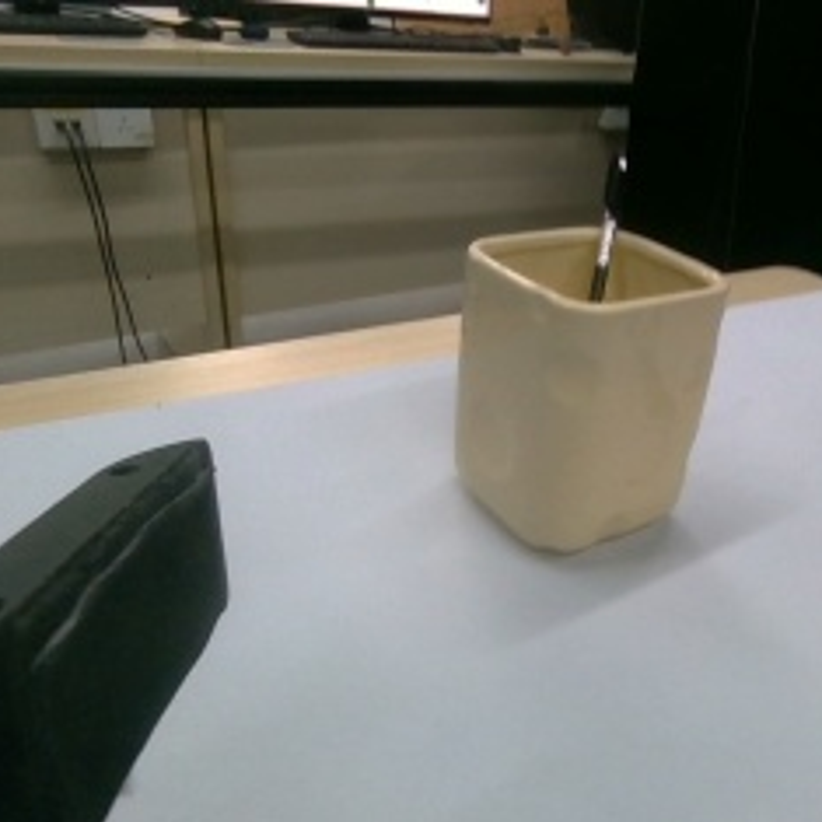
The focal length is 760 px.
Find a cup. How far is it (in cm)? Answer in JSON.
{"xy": [589, 386], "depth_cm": 25.8}
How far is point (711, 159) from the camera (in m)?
1.475
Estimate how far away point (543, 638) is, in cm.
26.5
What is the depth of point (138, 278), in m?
1.356
